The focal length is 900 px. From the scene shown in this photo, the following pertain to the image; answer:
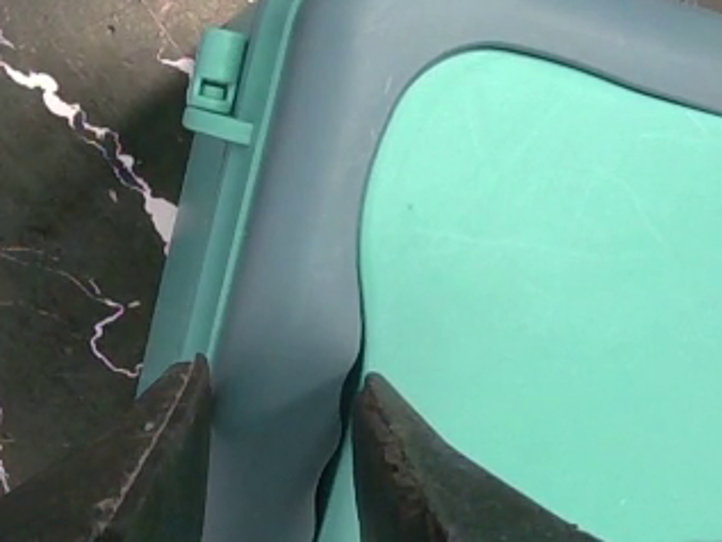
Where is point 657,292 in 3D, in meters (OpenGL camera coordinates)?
(0.051, -0.004, -0.159)

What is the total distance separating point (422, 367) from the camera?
15.1 cm

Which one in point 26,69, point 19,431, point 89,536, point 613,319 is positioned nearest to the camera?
point 89,536

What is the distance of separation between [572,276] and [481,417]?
2.9 centimetres

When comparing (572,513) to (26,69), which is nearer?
(572,513)

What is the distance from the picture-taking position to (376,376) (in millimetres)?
141

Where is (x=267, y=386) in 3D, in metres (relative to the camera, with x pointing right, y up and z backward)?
(-0.015, -0.019, -0.143)

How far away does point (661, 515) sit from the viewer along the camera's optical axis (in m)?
0.172

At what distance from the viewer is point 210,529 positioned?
0.147 metres

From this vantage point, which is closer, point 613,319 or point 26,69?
point 613,319

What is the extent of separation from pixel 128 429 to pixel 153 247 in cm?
18.5

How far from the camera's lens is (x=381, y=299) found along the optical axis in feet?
0.478

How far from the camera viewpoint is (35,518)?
8.3cm

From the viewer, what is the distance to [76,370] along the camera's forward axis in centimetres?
29.3

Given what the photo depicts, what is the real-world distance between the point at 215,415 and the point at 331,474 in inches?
0.90

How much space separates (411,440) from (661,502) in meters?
0.081

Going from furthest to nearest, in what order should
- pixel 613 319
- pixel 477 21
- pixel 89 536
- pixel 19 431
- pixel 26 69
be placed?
pixel 19 431 > pixel 26 69 > pixel 613 319 > pixel 477 21 > pixel 89 536

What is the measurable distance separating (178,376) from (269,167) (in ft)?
0.116

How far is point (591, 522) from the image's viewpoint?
168mm

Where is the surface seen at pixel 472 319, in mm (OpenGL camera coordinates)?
(18, -8, -151)

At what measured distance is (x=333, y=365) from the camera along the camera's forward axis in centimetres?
14.6

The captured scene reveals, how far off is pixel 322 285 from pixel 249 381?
19 mm

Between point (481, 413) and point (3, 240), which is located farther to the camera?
point (3, 240)
